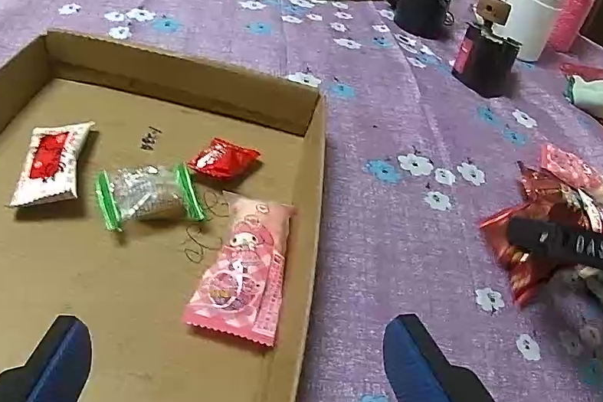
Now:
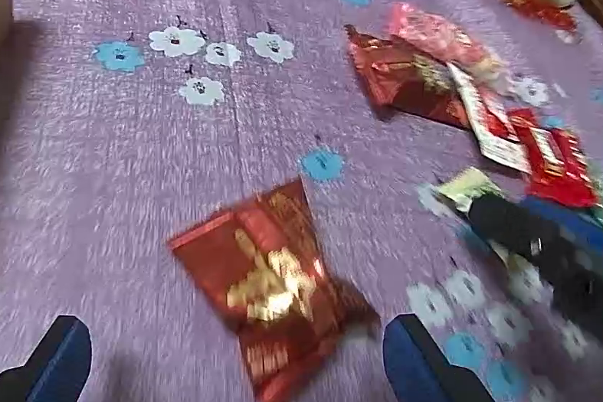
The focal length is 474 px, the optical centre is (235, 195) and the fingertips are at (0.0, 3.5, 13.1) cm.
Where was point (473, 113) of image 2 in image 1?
[594, 224]
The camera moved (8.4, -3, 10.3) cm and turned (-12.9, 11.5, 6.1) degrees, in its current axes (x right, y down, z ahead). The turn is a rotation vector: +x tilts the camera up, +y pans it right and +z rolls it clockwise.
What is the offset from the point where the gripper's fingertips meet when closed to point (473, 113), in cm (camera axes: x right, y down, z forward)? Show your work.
Match in image 1: (594, 224)
Lens distortion: too large to triangulate
Depth by eye ≈ 22.8 cm
Right of the camera ≈ 12.7 cm
Down from the camera ≈ -4.4 cm
Offset = (right, down, depth) − fingertips = (12.7, -4.4, 22.8) − (0.0, 3.5, 13.1) = (12.7, -7.9, 9.7) cm
Between the fingers? no
